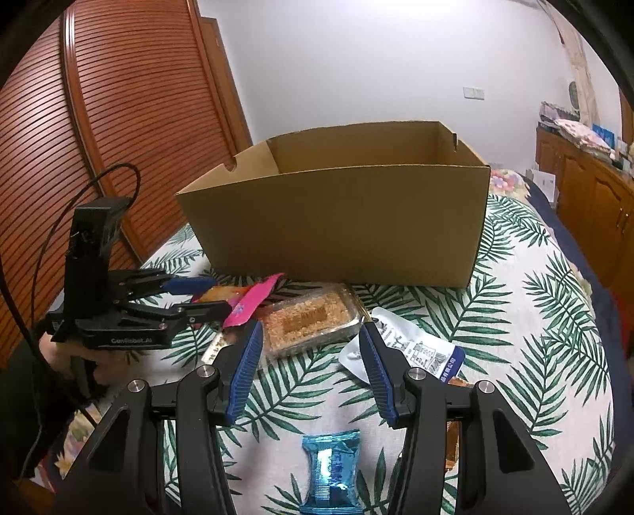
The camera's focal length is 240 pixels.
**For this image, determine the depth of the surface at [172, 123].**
29.9 inches.

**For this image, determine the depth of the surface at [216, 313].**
8.0 inches.

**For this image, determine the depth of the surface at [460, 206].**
6.1 inches.

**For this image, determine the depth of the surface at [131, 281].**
8.0 inches.

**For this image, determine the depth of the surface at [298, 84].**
63.8 inches.

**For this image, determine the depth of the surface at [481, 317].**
6.8 inches.

